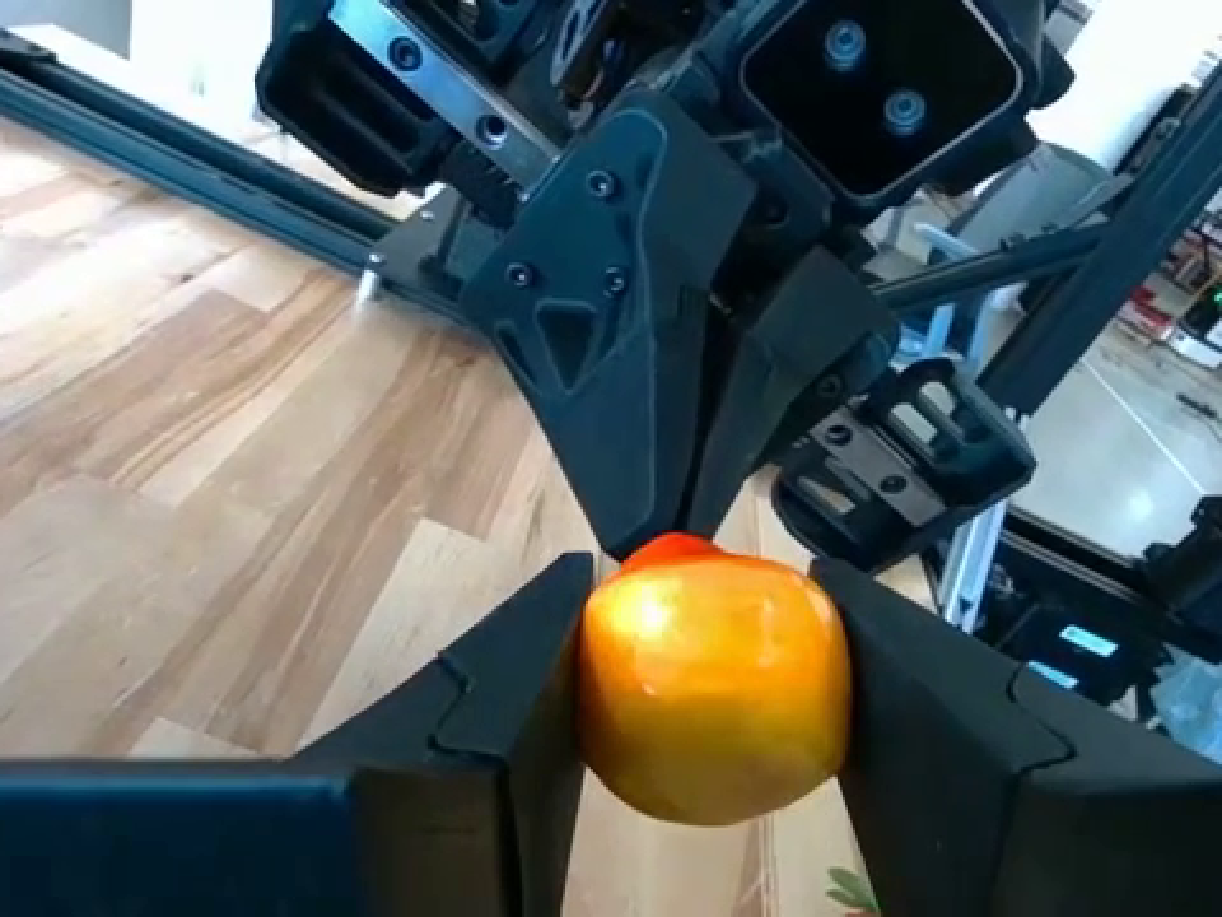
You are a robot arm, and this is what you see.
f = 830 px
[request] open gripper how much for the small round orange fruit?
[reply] 1.1 in.
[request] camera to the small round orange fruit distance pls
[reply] 3.2 in.
